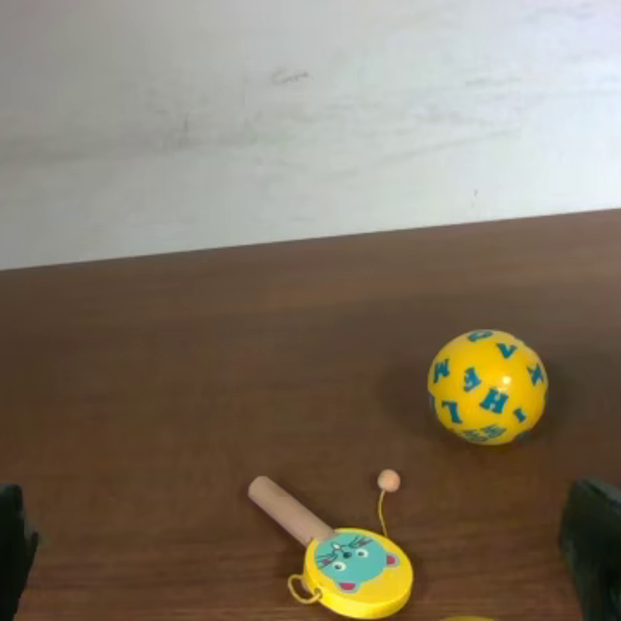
**Width across the yellow ball, please. Roughly is fine.**
about 0.07 m

**Distance of the yellow ball from the lens? Roughly is fine.**
about 0.31 m

